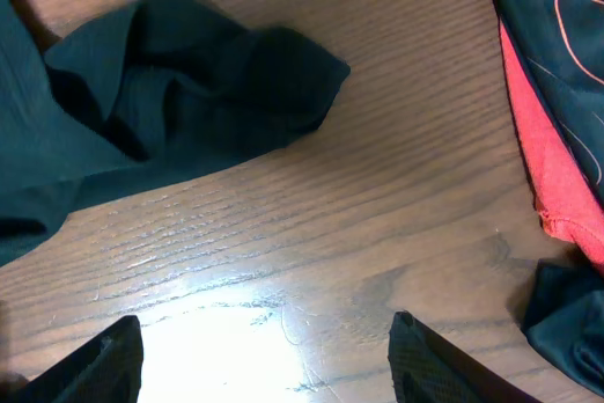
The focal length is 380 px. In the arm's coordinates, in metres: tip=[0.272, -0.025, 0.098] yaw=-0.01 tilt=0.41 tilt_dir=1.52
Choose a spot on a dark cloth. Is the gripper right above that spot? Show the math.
Dark cloth: pixel (579, 328)
Going straight down, the gripper lands at: (260, 266)
Gap right in the picture: about 0.166 m
Gap up in the picture: about -0.029 m
Picture right, in the arm's axes = (cos(yaw), sin(yaw)) = (cos(-0.01), sin(-0.01)) = (1.000, -0.010)
Picture up, in the arm's axes = (-sin(yaw), cos(yaw)) = (0.010, 1.000)
Move = gap right * picture right + gap up * picture up = 0.166 * (1.000, -0.010) + (-0.029) * (0.010, 1.000) = (0.166, -0.031) m
Target = tip + move = (0.272, -0.025) + (0.166, -0.031) = (0.438, -0.056) m
Distance to move = sqrt(0.166^2 + (-0.031)^2) = 0.169 m
Lined up (within 0.02 m)? 0.169 >= 0.02, so no
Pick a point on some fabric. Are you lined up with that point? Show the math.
Fabric: pixel (575, 221)
Going straight down, the gripper lands at: (260, 266)
Gap right in the picture: about 0.163 m
Gap up in the picture: about 0.027 m
Picture right, in the arm's axes = (cos(yaw), sin(yaw)) = (cos(-0.01), sin(-0.01)) = (1.000, -0.010)
Picture up, in the arm's axes = (-sin(yaw), cos(yaw)) = (0.010, 1.000)
Move = gap right * picture right + gap up * picture up = 0.163 * (1.000, -0.010) + 0.027 * (0.010, 1.000) = (0.163, 0.025) m
Target = tip + move = (0.272, -0.025) + (0.163, 0.025) = (0.435, 0.000) m
Distance to move = sqrt(0.163^2 + 0.025^2) = 0.165 m
Lined up (within 0.02 m)? 0.165 >= 0.02, so no
